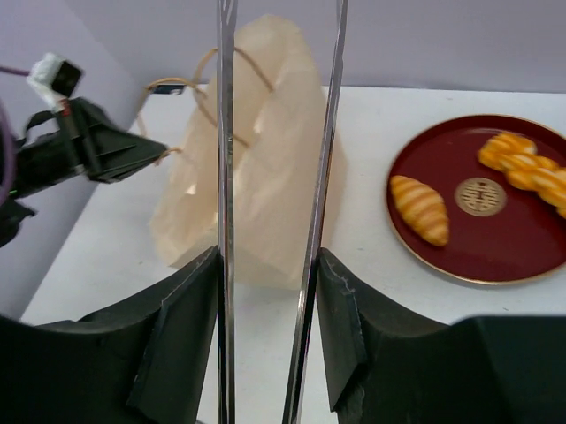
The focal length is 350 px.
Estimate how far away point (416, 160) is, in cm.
62.7
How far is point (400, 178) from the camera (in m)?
0.59
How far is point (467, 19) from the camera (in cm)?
54.8
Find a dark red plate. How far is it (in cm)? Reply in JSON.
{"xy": [508, 236], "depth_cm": 52.1}
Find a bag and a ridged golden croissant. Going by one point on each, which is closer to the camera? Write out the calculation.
Bag: at (279, 99), depth: about 38.9 cm
Ridged golden croissant: at (419, 203), depth: about 54.0 cm
Depths: 38.9 < 54.0
Closer to the camera: bag
